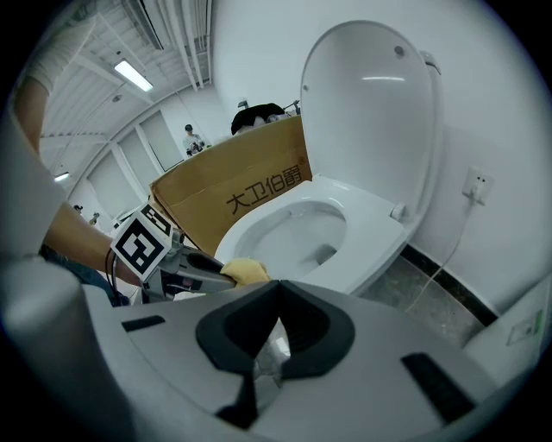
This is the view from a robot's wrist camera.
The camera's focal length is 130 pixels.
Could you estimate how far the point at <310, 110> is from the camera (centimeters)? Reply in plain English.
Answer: The point at <310, 110> has a depth from the camera of 31.6 centimetres.
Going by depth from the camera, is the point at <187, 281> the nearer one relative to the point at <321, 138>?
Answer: yes
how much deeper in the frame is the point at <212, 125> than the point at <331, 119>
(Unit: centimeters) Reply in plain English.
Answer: Taking the point at <331, 119> as the reference, the point at <212, 125> is farther away by 230.9 centimetres.
